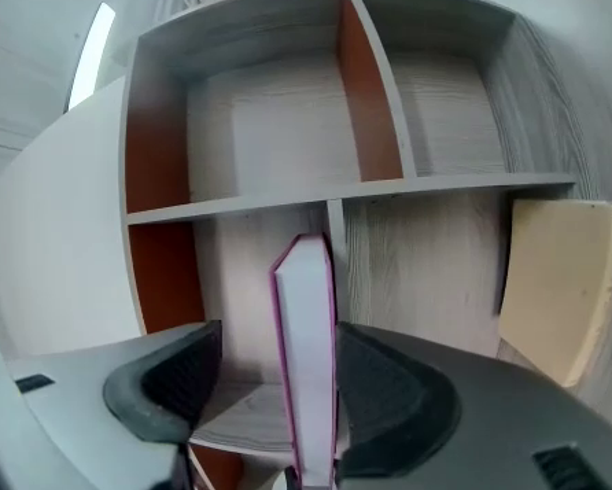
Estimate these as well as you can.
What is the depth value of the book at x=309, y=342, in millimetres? 136 millimetres.
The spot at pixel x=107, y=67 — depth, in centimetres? 24.8 centimetres.
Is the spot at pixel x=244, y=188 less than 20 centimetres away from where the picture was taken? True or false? False.
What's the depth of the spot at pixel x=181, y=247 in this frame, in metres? 0.263 metres.
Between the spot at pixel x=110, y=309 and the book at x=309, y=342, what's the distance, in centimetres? 46.8 centimetres.
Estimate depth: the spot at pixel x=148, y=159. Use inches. 7.6 inches.
